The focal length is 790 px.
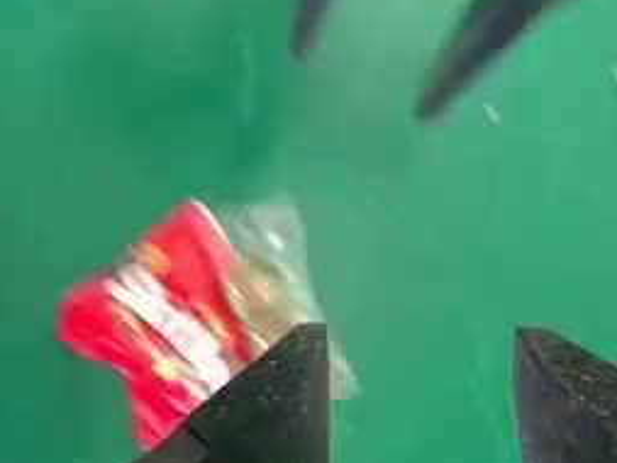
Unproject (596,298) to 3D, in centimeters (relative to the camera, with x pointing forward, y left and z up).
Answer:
(34.2, -12.7, -3.0)

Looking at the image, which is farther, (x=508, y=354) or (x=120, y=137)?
(x=508, y=354)

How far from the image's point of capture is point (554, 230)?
13.42 inches

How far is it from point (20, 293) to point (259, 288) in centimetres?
8.2

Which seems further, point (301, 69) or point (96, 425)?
point (301, 69)

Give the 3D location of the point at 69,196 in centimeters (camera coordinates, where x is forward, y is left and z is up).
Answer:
(28.4, 8.4, 1.3)

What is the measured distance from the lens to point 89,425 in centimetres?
27.6

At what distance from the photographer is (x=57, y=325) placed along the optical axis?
27.7 centimetres

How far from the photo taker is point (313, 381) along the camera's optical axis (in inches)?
3.43

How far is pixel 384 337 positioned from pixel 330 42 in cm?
12.1

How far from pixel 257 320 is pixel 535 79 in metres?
0.17

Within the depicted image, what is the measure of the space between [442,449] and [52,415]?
147 mm

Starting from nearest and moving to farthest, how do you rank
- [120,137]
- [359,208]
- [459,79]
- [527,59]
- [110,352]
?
[459,79] → [110,352] → [120,137] → [359,208] → [527,59]

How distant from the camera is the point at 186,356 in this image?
27.3 centimetres

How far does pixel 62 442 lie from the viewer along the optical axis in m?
0.27

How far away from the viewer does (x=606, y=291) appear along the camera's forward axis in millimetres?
344

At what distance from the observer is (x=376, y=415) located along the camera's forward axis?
1.004 feet

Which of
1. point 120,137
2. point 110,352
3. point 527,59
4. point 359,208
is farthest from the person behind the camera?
point 527,59

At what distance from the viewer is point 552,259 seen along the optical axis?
1.111 feet

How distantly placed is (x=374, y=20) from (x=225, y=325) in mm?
142

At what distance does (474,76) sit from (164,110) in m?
0.14

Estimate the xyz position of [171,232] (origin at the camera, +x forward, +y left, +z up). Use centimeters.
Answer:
(28.9, 4.9, 0.0)

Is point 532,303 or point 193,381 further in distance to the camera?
point 532,303
